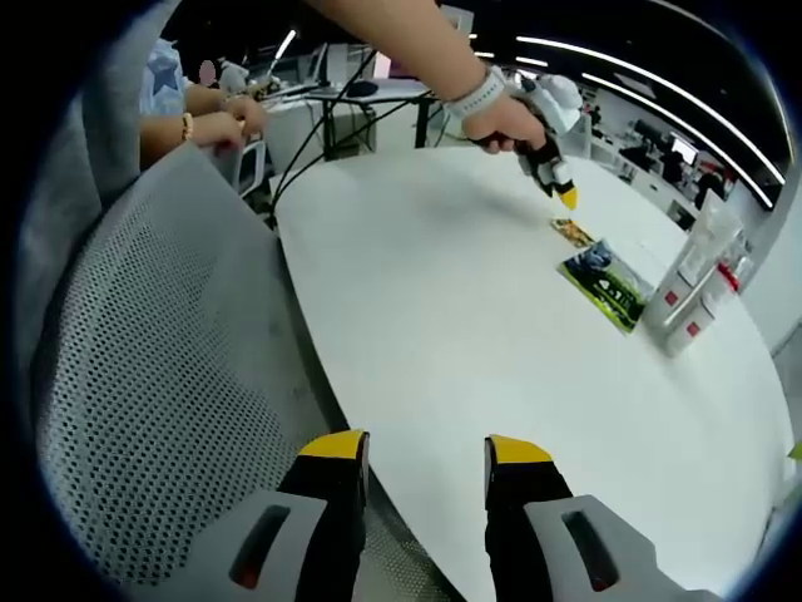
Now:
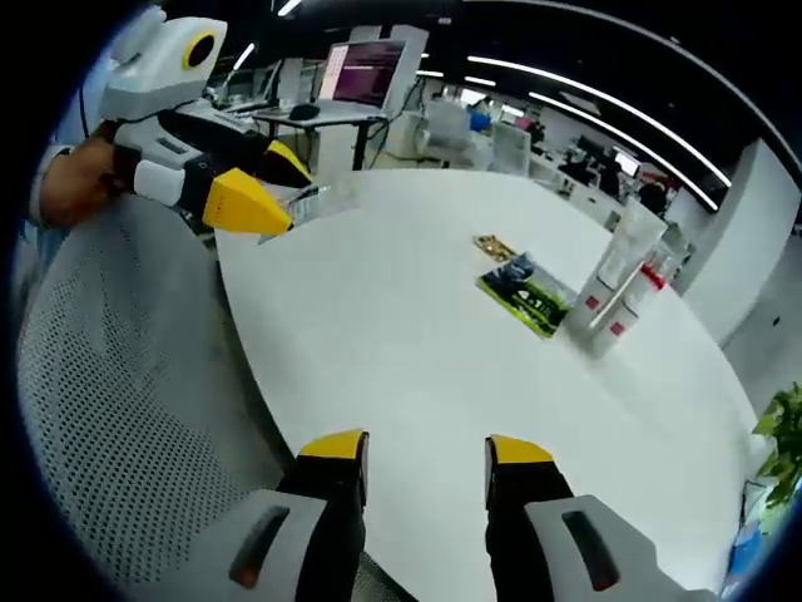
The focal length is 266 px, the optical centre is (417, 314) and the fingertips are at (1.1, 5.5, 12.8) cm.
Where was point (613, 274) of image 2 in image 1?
[693, 270]
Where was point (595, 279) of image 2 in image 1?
[675, 273]
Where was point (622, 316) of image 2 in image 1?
[698, 315]
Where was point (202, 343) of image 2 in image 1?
[261, 323]
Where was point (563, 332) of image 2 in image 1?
[641, 328]
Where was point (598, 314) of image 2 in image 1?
[674, 311]
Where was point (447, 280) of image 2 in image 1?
[526, 265]
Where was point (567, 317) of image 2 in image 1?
[644, 312]
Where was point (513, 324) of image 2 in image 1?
[594, 315]
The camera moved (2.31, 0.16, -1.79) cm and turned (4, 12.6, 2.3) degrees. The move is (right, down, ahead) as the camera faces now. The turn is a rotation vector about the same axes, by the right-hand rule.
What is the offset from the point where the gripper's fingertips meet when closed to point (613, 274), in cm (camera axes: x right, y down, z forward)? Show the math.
Same point in image 1: (693, 270)
Lens distortion: too large to triangulate
Estimated depth ~ 24.7 cm
Right of the camera ~ 22.9 cm
Down from the camera ~ -4.7 cm
From the fingertips = (right, down, depth) - fingertips = (22.9, -4.7, 24.7) - (1.1, 5.5, 12.8) = (21.8, -10.2, 11.9) cm
Between the fingers? no
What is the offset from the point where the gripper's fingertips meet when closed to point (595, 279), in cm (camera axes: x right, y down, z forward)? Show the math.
Same point in image 1: (675, 273)
Lens distortion: too large to triangulate
Estimated depth ~ 26.6 cm
Right of the camera ~ 21.4 cm
Down from the camera ~ -4.2 cm
From the fingertips = (right, down, depth) - fingertips = (21.4, -4.2, 26.6) - (1.1, 5.5, 12.8) = (20.3, -9.7, 13.8) cm
Between the fingers? no
